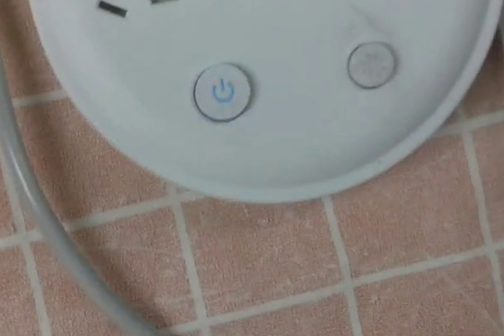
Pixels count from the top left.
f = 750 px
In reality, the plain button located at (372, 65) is 15 millimeters wide.
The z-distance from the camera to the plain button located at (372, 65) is 225 millimeters.
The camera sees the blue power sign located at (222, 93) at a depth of 219 millimeters.
